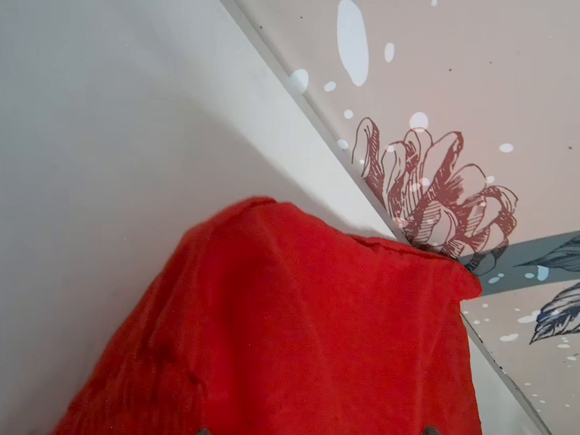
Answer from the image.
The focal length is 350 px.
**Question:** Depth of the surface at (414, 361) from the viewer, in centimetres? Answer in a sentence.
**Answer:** In this image, the depth of the surface at (414, 361) is roughly 31.2cm.

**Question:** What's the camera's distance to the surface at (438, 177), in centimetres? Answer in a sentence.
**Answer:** The surface at (438, 177) lies at roughly 36.4cm from the camera.

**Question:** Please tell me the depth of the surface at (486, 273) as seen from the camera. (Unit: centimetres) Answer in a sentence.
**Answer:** The surface at (486, 273) appears at a camera distance of 43.9cm.

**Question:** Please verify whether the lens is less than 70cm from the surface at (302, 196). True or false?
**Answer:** True.

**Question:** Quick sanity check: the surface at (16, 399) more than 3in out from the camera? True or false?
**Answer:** True.

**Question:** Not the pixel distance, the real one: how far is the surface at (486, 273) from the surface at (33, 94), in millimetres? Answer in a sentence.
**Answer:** The straight-line distance between the surface at (486, 273) and the surface at (33, 94) is 478mm.

